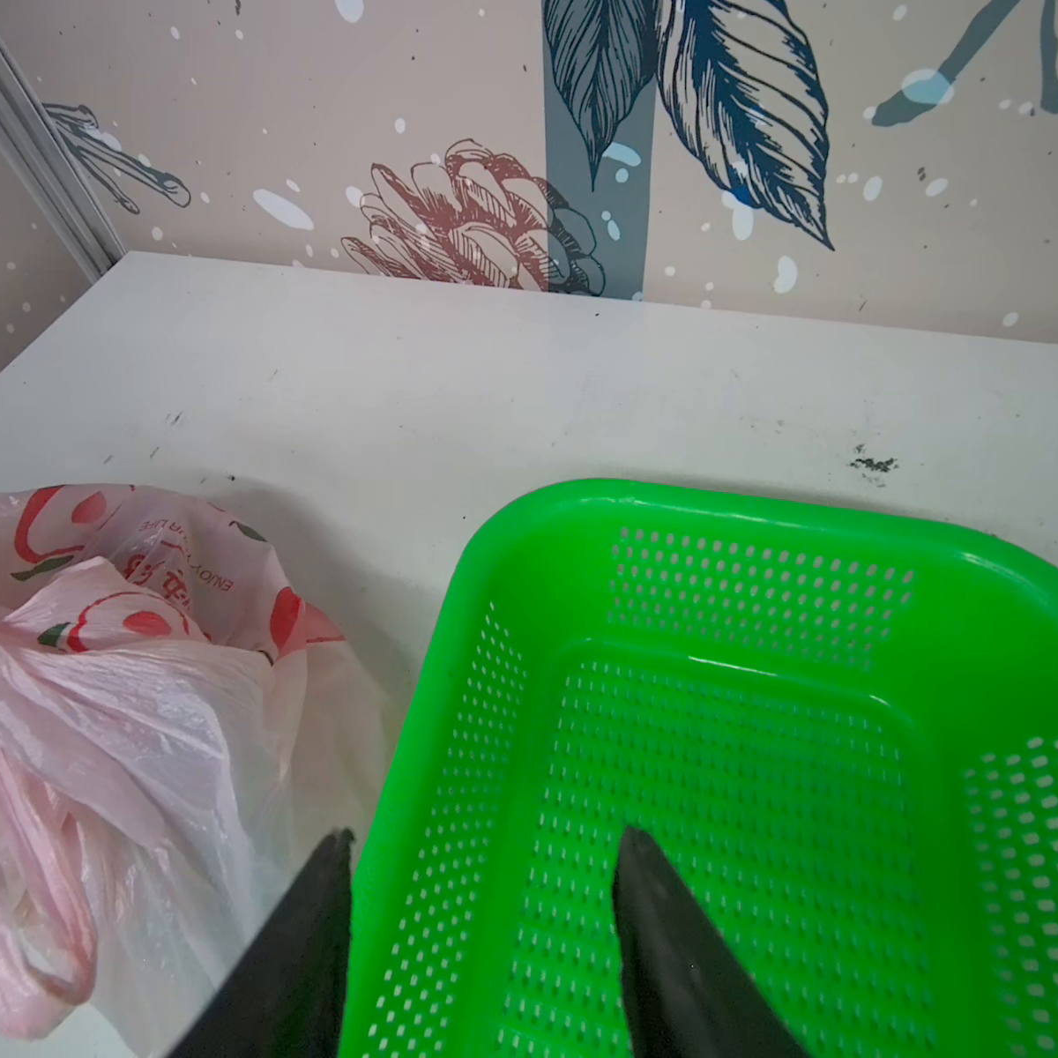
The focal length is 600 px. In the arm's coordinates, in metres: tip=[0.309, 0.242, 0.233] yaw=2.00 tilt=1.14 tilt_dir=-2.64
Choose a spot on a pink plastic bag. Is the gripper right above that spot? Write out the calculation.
Pink plastic bag: at (92, 769)
Spot straight below the gripper: (553, 960)
Offset right in the image ≈ -0.145 m
Offset up in the image ≈ 0.044 m
Image right, in the arm's axes = (cos(yaw), sin(yaw)) = (cos(2.00), sin(2.00)) = (-0.416, 0.909)
Image up, in the arm's axes = (-sin(yaw), cos(yaw)) = (-0.909, -0.416)
Move = offset right × image right + offset up × image up = -0.145 × (-0.416, 0.909) + 0.044 × (-0.909, -0.416) = (0.020, -0.150) m
Target = tip + move = (0.309, 0.242) + (0.020, -0.150) = (0.329, 0.092) m
Length of the move = √(0.020² + (-0.150)²) = 0.151 m
Lined up (within 0.02 m)? 0.151 ≥ 0.02, so no
